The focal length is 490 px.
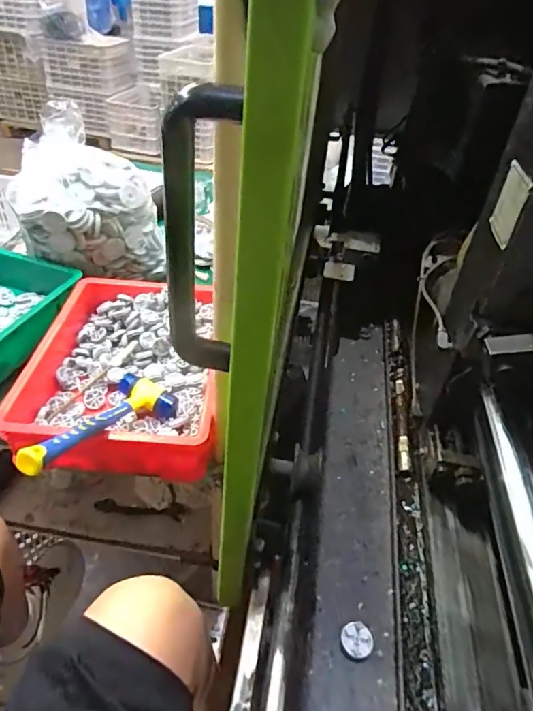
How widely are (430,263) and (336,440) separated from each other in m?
0.292

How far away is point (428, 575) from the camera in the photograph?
55.2 centimetres

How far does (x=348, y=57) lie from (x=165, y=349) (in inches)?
49.63

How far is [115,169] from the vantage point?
91.3 cm

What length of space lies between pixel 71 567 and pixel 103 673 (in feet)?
2.131

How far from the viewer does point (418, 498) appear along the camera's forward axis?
626 mm

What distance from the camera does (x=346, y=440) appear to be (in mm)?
688

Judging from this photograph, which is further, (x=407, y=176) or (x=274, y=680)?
(x=407, y=176)

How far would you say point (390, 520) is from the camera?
1.983 ft

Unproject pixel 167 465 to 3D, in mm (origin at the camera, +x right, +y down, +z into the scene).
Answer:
(-125, 137, 627)

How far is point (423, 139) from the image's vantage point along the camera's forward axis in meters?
0.993

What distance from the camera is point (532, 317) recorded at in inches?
19.71

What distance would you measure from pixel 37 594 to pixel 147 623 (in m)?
0.528

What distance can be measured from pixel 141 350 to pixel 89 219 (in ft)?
0.832

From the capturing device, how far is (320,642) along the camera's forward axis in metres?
0.499

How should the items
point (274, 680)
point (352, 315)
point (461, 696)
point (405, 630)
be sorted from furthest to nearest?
point (352, 315) > point (405, 630) > point (461, 696) > point (274, 680)

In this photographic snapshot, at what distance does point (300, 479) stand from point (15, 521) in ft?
2.086

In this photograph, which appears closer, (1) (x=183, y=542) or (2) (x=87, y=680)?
(2) (x=87, y=680)

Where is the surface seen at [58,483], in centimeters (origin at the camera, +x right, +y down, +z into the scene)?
(-39.5, 23.9, 93.5)

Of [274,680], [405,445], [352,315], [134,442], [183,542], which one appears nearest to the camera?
[274,680]

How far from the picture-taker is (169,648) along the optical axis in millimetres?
446

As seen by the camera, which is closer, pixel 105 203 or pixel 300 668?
pixel 300 668

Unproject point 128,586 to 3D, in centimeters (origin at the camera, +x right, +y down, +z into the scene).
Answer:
(-13.3, 22.1, 48.5)
